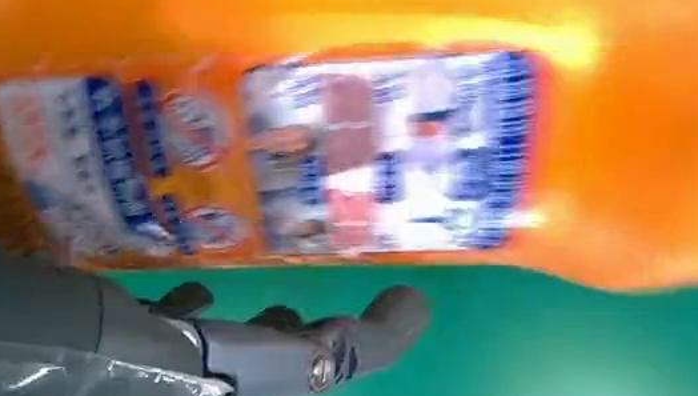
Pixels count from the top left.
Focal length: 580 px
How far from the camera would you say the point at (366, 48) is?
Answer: 5.2 inches
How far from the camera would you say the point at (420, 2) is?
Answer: 5.1 inches
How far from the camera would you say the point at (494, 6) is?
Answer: 5.2 inches
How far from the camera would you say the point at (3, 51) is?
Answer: 5.0 inches
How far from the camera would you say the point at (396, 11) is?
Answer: 5.1 inches
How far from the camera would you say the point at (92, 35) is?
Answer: 5.0 inches
